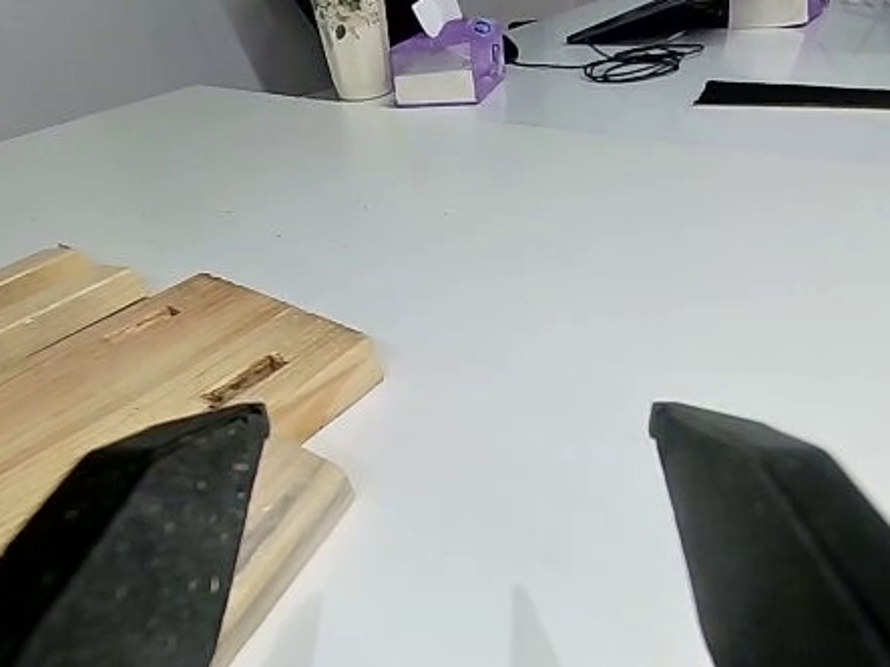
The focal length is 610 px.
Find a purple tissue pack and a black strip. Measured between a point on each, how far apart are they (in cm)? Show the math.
Purple tissue pack: pixel (459, 67), depth ~ 63.2 cm
Black strip: pixel (722, 93), depth ~ 56.5 cm
Gap in the image plane ~ 25.2 cm
Depth gap = 63.2 - 56.5 = 6.7 cm
Straight-line distance = sqrt(gap in the image plane**2 + depth gap**2) = sqrt(25.2**2 + 6.7**2) = 26.1 cm
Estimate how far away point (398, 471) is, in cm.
22.9
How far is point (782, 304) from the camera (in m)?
0.29
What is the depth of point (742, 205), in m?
0.38
